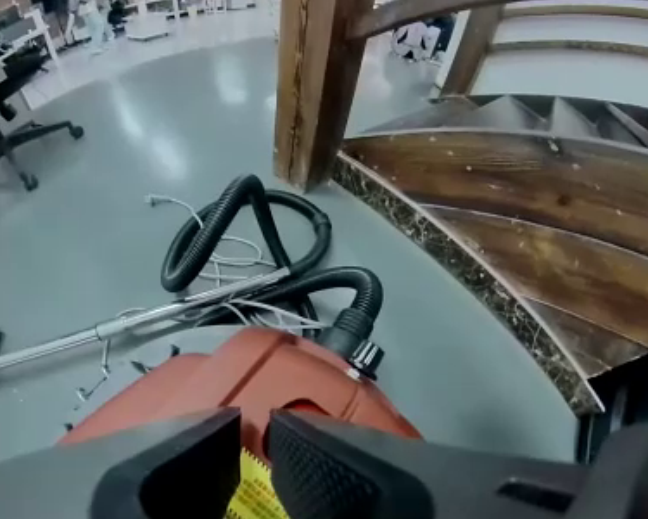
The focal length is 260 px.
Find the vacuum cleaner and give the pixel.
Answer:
[279,367]

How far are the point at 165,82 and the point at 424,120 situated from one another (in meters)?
1.56

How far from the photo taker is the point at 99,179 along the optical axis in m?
0.71

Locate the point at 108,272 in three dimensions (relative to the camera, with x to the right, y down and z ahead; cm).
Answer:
(-55.2, 2.3, 52.3)

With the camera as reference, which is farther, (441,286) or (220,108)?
(220,108)

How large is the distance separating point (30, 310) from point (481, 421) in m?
1.17

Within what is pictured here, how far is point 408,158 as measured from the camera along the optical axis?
71.7 cm

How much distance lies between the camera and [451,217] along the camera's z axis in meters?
0.72

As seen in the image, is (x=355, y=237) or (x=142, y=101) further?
(x=142, y=101)

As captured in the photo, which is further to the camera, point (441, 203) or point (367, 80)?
point (367, 80)

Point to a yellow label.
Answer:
(258,514)

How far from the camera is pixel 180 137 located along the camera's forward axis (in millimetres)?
939

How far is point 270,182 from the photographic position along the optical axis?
857 millimetres

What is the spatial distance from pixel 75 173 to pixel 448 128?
1256 mm

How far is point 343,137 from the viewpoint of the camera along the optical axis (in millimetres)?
803

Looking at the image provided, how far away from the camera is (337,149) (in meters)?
0.83

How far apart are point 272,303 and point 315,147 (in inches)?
18.18

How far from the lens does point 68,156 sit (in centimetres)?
76.0

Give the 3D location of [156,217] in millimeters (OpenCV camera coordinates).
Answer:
(-489, -138, 666)
